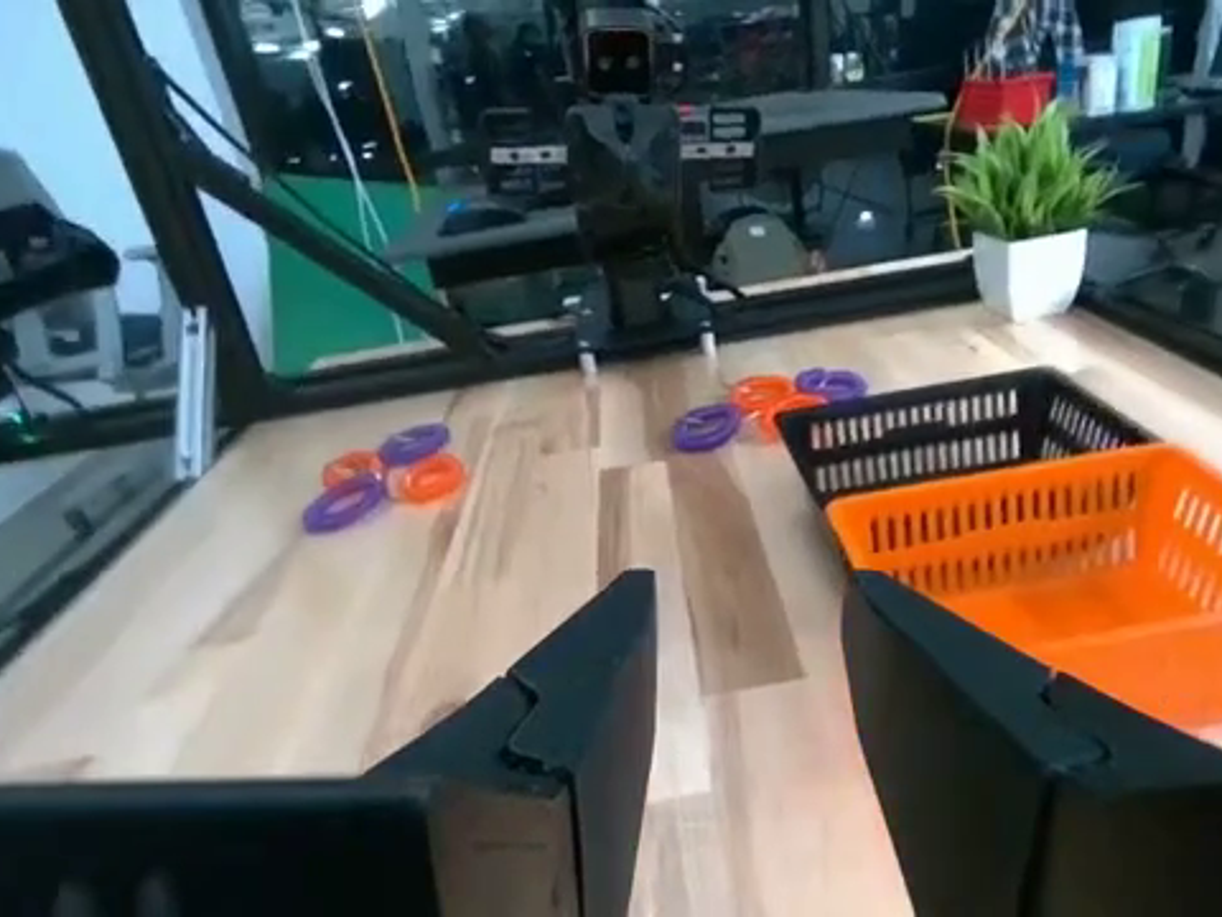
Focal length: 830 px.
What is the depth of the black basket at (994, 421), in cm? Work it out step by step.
Real size ≈ 15.1 cm
Opposite edges: (796, 460), (1099, 402)
Apparent size = √((1099 − 796)² + (460 − 402)²) = 309 px
Depth = focal length × real size ÷ apparent size = 830 × 15.1 ÷ 309 = 40.6 cm
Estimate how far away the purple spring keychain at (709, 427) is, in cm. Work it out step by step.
Real size ≈ 4.5 cm
Opposite edges: (674, 435), (739, 422)
Apparent size = √((739 − 674)² + (435 − 422)²) = 66 px
Depth = focal length × real size ÷ apparent size = 830 × 4.5 ÷ 66 = 56.6 cm
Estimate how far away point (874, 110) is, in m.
1.390
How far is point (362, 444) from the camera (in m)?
0.637
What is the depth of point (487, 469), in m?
0.566
